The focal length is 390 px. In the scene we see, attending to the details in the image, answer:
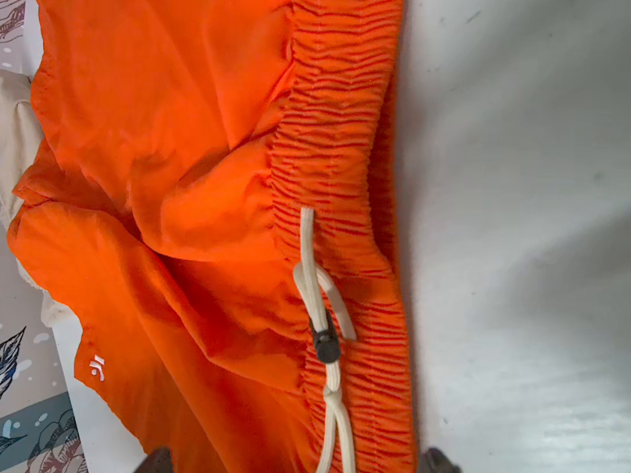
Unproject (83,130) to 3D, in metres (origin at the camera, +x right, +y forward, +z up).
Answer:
(-0.229, 0.373, 0.098)

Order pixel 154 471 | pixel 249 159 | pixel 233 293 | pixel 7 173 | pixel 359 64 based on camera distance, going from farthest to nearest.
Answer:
pixel 7 173
pixel 233 293
pixel 249 159
pixel 359 64
pixel 154 471

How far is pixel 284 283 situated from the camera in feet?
0.628

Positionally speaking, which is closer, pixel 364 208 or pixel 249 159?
pixel 364 208

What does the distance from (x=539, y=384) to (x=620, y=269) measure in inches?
1.58

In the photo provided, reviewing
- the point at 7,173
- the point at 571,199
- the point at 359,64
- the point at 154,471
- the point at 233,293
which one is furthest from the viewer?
the point at 7,173

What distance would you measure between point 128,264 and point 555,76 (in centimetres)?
25.0

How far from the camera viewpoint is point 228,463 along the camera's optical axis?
0.694 feet

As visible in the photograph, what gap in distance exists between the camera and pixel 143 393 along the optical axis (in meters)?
0.361

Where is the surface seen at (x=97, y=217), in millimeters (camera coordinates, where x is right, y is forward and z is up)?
(-178, 306, 14)

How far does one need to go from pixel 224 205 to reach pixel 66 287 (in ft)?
1.206

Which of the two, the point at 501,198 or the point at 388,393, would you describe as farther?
the point at 388,393

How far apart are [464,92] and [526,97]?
18mm

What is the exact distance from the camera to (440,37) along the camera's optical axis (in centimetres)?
12.9

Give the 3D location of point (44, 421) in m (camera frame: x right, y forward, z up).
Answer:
(-0.523, 0.710, -0.334)

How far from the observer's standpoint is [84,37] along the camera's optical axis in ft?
1.113

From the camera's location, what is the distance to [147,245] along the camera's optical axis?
0.844ft

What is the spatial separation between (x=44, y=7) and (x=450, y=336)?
497mm

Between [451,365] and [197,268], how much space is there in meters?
0.156

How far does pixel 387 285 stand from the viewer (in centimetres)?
14.5

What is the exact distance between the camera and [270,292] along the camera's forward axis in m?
0.201

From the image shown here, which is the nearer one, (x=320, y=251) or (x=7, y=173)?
(x=320, y=251)

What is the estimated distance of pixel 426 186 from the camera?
140 millimetres
